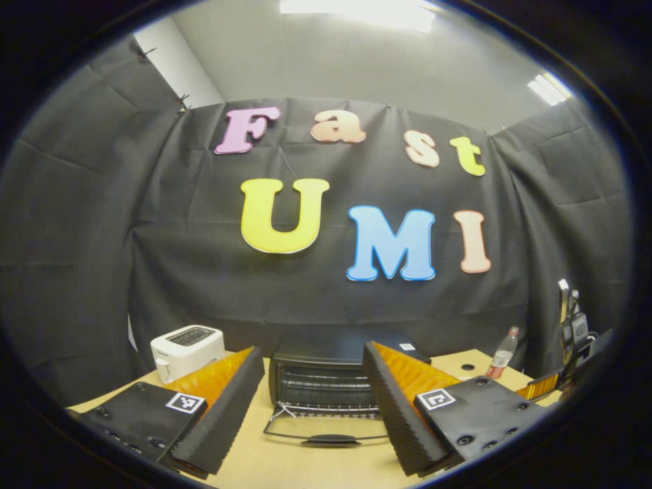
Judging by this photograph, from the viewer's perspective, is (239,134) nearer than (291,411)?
No

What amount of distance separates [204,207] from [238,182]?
0.596 ft

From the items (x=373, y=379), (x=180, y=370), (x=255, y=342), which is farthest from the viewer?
(x=255, y=342)

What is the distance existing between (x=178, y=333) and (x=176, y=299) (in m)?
0.304

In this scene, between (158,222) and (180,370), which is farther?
(158,222)

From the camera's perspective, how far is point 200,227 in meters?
0.758

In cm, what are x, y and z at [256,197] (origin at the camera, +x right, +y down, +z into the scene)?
(-27.2, -21.4, 80.6)

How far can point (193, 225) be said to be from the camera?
75.5 centimetres

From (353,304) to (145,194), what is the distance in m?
1.055

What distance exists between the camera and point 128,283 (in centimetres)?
60.0

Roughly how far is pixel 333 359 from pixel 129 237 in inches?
36.97

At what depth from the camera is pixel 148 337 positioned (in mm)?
650

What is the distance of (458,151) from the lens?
93.2 centimetres

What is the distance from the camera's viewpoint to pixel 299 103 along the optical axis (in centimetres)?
91.7

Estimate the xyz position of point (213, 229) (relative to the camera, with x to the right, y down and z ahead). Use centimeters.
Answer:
(-43.7, -6.8, 76.4)

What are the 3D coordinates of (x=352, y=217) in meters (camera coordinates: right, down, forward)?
(0.104, -0.117, 0.826)

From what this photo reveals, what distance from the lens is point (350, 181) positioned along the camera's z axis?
2.812ft

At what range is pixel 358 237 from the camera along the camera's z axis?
0.812 meters

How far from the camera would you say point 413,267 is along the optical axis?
0.794 metres

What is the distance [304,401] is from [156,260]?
2.686ft

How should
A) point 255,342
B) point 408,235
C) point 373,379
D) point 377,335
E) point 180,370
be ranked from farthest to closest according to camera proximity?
point 408,235 → point 255,342 → point 377,335 → point 180,370 → point 373,379

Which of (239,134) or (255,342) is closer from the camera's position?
(255,342)

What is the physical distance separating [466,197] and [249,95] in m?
2.286
